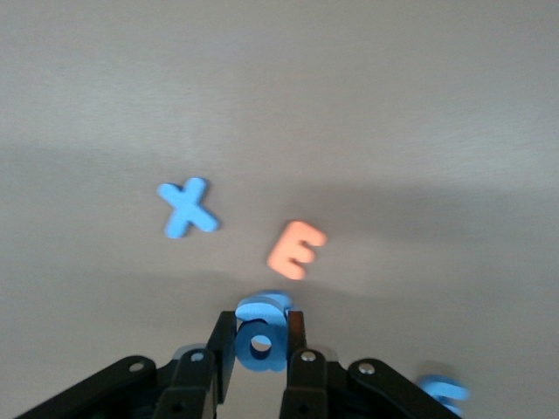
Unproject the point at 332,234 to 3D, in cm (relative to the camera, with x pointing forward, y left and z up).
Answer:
(20.0, -2.9, -1.2)

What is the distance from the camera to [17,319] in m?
0.21

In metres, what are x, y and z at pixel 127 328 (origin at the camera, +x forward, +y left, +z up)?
(0.211, 0.097, -0.072)

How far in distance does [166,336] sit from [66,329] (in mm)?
64

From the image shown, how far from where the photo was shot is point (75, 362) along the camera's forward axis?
21.5cm

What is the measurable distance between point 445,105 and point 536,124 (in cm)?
5.3

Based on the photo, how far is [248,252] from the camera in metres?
0.20

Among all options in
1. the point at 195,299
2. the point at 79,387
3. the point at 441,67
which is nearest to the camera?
the point at 79,387

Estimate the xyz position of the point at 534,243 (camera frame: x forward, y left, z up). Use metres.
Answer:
(0.198, -0.149, -0.018)

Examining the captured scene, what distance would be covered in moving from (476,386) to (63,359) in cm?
26.4

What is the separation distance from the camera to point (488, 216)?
197 mm

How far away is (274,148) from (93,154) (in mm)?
106

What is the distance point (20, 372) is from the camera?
217mm

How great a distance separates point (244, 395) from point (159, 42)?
21.9cm

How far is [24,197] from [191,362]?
16.2 cm

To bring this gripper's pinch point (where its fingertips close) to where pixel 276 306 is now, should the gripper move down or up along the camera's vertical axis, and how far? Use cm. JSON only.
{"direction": "up", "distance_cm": 2.0}

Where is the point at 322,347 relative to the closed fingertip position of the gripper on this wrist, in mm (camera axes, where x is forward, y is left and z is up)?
(46, -36, -22)

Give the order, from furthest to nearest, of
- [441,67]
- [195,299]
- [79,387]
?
[195,299], [441,67], [79,387]

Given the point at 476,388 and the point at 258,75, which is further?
the point at 476,388

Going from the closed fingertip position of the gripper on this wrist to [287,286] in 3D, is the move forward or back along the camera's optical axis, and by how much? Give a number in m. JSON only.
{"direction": "forward", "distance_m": 0.041}

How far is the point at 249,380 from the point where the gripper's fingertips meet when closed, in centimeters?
6.7

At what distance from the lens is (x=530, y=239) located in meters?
0.20

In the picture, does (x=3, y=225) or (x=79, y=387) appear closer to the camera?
(x=79, y=387)

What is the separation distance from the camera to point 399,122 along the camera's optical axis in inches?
7.48

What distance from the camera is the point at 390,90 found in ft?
0.62

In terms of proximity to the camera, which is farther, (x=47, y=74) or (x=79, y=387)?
(x=47, y=74)

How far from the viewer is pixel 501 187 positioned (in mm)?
194
